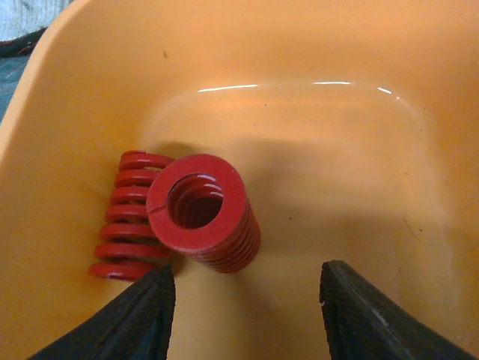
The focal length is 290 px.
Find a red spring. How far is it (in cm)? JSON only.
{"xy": [132, 251], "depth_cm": 10.3}
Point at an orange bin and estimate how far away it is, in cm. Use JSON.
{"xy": [338, 104], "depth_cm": 14.3}
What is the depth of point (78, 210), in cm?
10.7
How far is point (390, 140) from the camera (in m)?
0.133
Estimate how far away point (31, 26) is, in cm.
18.0
